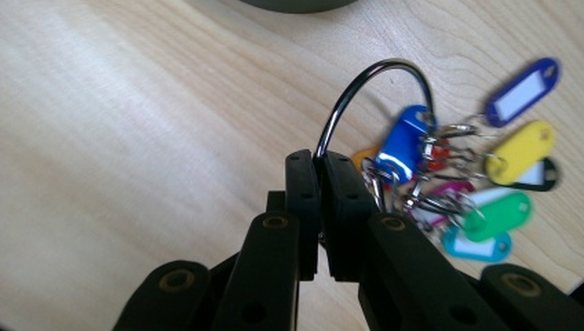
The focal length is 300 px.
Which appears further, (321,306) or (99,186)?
(321,306)

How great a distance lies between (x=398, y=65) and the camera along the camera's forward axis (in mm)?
160

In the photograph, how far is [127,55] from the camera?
0.150m

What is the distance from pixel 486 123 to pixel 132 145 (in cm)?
20.0

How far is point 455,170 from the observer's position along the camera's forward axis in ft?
0.577

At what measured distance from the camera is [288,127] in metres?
0.164

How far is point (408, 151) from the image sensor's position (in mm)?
166

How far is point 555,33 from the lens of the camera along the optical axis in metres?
0.164

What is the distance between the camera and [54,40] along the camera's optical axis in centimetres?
14.6

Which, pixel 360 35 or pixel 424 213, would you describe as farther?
pixel 424 213

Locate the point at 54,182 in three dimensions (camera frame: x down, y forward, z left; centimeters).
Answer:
(0.9, 16.2, 12.9)

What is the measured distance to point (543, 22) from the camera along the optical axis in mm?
162

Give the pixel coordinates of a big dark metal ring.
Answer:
(375,86)

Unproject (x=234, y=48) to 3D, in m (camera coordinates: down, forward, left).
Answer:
(-0.060, 0.153, 0.029)

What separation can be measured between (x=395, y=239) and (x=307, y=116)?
10.7cm

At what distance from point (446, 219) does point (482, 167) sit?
0.122ft

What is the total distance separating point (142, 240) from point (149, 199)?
1.03 inches
